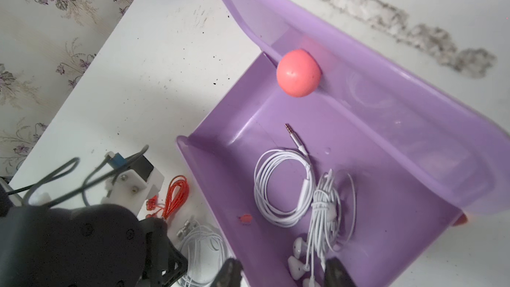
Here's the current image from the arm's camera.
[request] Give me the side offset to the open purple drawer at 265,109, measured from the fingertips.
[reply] 0.014 m left.
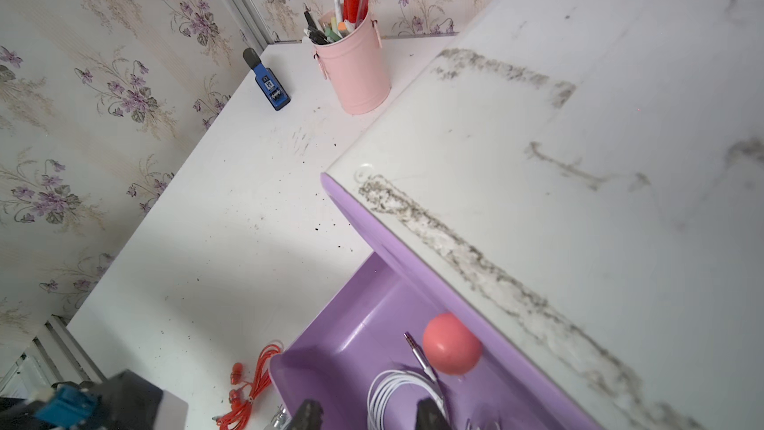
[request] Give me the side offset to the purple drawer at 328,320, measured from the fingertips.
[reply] 0.030 m left.
